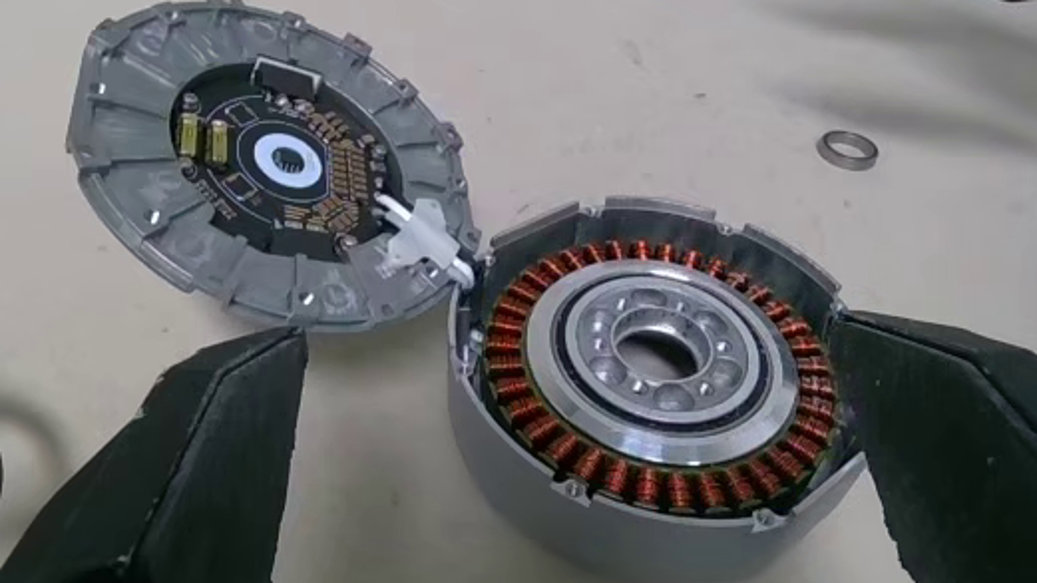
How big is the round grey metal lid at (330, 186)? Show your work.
Physical size ≈ 8.4 cm
Edges: (74, 101), (478, 235)
Apparent size = sqrt((478 - 74)^2 + (235 - 101)^2) = 426 px
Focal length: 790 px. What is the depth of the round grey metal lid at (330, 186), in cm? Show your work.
Distance from the camera = focal length * physical size / apparent size = 790 * 8.4 / 426 = 15.6 cm
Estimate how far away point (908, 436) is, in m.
0.08
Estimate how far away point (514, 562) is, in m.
0.15
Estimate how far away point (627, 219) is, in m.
0.19
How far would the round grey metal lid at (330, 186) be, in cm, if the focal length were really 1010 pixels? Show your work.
Distance from the camera = focal length * physical size / apparent size = 1010 * 8.4 / 426 = 19.9 cm
